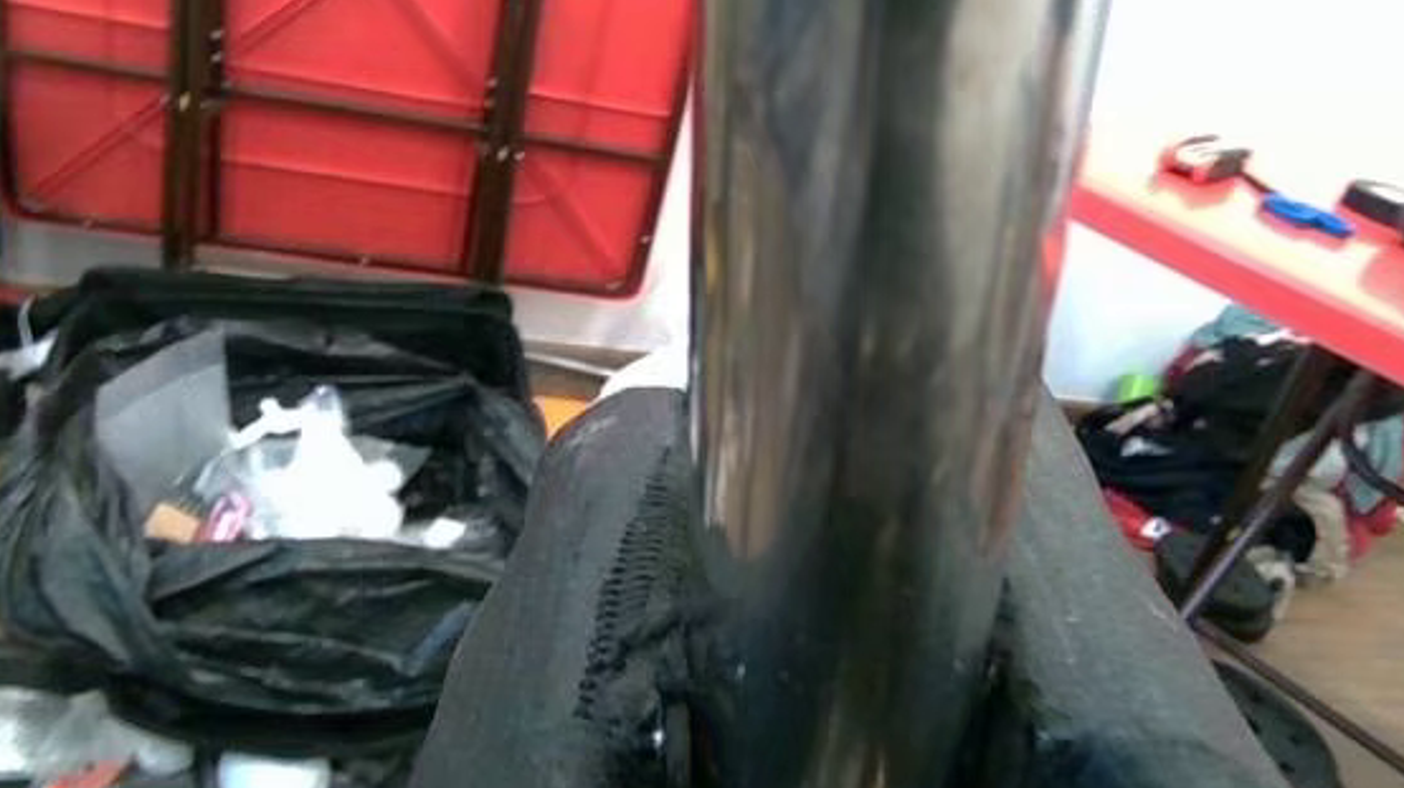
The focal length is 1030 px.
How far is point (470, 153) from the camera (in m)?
1.354
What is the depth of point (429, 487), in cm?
108.2
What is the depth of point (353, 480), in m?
1.016
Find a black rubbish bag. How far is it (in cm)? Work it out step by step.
Location: (307, 647)
Edge pixels: (176, 734), (320, 325)
Size in pixels = √((320 − 176)² + (734 − 325)²) = 434 px
Actual size ≈ 40.9 cm
Distance from the camera = focal length × actual size / size in pixels = 1030 × 40.9 / 434 = 97.1 cm
